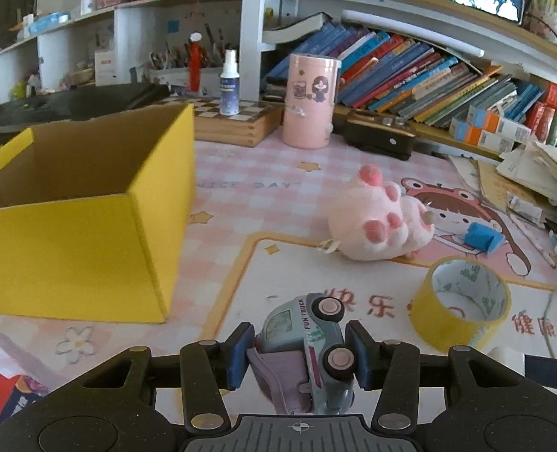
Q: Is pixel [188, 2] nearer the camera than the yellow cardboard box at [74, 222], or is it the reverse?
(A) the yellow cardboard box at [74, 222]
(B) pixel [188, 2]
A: A
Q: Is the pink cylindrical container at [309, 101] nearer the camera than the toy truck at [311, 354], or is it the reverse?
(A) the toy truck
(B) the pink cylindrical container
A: A
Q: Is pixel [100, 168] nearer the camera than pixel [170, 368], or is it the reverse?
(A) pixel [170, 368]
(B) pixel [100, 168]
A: A
